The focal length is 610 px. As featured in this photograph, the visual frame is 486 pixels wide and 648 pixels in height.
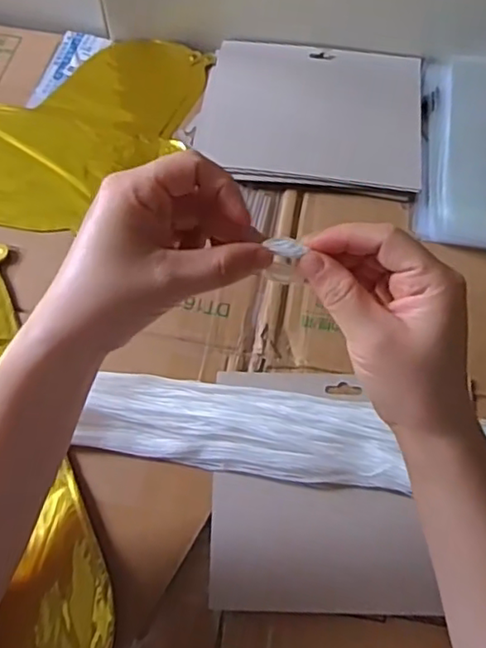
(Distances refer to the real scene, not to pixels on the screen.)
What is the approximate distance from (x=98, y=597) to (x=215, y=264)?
26.0 centimetres

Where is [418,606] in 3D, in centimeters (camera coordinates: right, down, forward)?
(11.7, 18.9, 41.7)

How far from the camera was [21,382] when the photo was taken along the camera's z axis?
28.6cm

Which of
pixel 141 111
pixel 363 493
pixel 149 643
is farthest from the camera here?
pixel 141 111

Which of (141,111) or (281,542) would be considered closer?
(281,542)

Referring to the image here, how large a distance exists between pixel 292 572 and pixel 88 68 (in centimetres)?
51.2

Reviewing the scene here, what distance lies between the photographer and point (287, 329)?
0.493 m

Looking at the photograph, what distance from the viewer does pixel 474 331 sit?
0.500 m

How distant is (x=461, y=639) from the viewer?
0.348 meters

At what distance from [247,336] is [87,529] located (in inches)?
7.31

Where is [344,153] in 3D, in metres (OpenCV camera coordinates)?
(0.096, -0.161, 0.578)

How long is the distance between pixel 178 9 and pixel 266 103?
15.6 cm

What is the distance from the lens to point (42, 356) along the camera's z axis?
281 mm

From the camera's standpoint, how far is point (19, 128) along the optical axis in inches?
22.37

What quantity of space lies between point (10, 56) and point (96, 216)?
0.452m

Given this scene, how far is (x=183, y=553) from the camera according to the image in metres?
0.424

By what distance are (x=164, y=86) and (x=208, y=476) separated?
38.5 centimetres

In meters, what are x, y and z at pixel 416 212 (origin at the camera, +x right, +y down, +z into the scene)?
(0.153, -0.099, 0.543)

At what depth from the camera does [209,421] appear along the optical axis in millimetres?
439

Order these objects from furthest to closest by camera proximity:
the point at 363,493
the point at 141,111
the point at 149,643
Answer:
the point at 141,111
the point at 363,493
the point at 149,643

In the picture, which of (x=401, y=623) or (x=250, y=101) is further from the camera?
(x=250, y=101)

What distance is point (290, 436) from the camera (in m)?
0.438

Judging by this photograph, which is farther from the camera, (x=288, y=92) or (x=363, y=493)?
(x=288, y=92)
